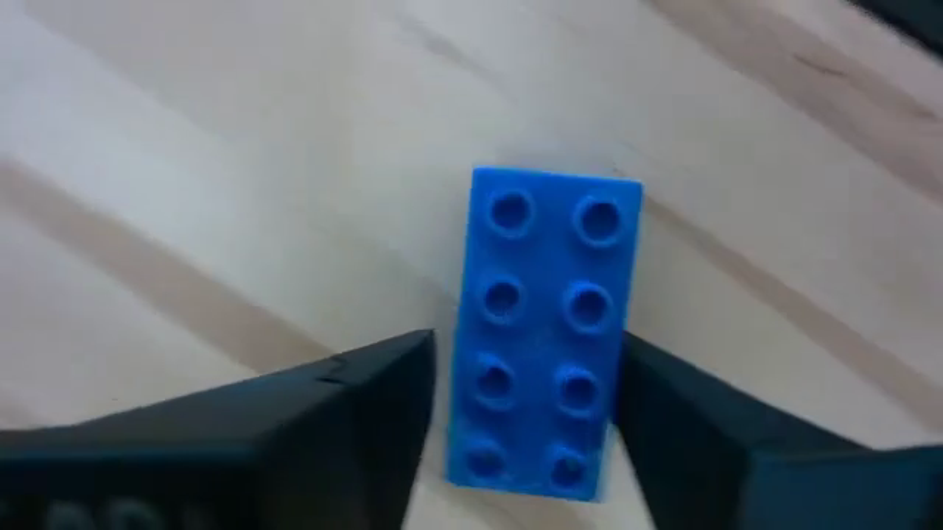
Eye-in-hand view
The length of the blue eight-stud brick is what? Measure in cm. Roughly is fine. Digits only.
6
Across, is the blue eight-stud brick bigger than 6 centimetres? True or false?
false
